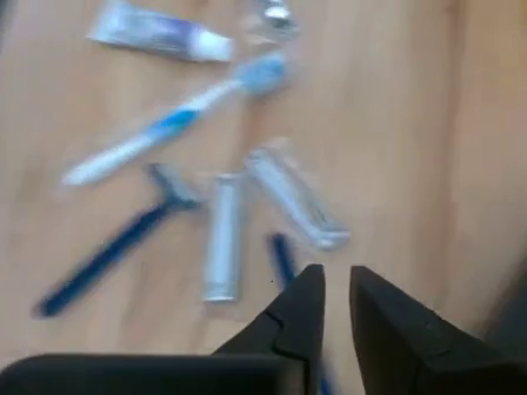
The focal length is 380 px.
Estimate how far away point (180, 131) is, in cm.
24.9
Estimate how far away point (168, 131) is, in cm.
24.4
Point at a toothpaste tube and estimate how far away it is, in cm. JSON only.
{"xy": [131, 27], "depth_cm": 25.9}
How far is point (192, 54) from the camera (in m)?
0.252
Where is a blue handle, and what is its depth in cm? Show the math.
Position in the image: (79, 283)
Opposite edges: (41, 315), (169, 204)
Size in pixels = √((169 - 41)² + (315 - 204)²) = 169 px
Actual size ≈ 9.7 cm
Depth = focal length × actual size / size in pixels = 380 × 9.7 / 169 = 21.8 cm
